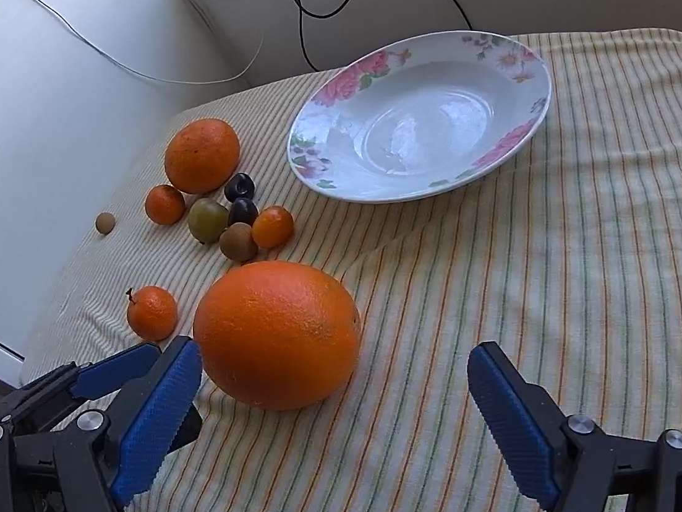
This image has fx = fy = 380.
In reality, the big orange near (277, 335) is 2.6 inches wide.
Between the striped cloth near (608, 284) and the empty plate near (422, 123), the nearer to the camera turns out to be the striped cloth.
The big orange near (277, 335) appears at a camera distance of 5.1 inches.
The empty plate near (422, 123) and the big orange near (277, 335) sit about 7.0 inches from each other.
